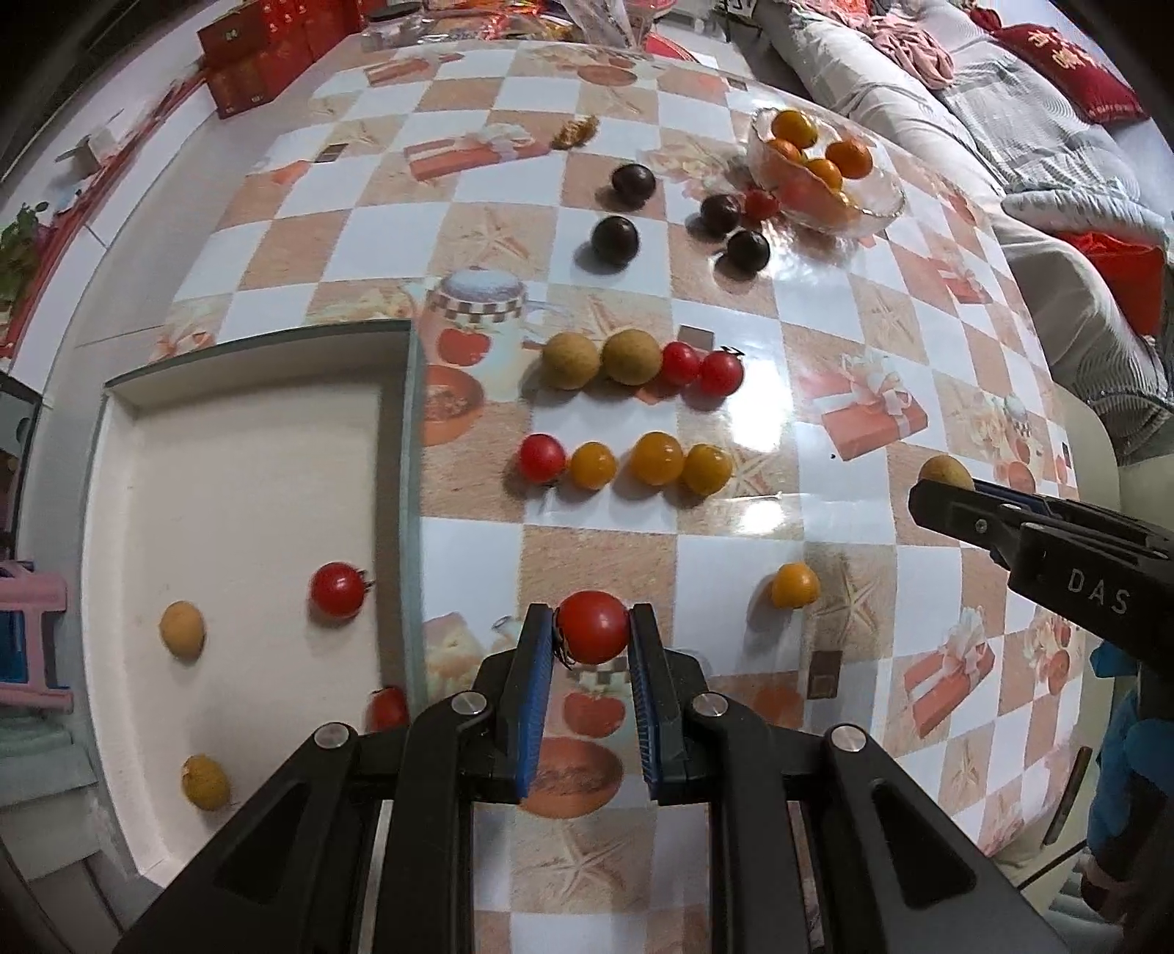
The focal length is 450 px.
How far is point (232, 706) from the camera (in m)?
0.145
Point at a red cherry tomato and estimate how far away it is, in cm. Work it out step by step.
Location: (593, 626)
Opposite edges: (590, 590), (594, 666)
Size in pixels = √((594 − 590)² + (666 − 590)²) = 76 px
Physical size ≈ 2.1 cm
Depth = focal length × physical size / size in pixels = 450 × 2.1 / 76 = 12.4 cm
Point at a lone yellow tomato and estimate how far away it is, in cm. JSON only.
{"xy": [794, 585], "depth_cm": 18.1}
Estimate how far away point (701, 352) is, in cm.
22.0
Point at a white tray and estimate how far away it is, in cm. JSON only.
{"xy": [243, 470], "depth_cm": 17.3}
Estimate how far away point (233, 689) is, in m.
0.148
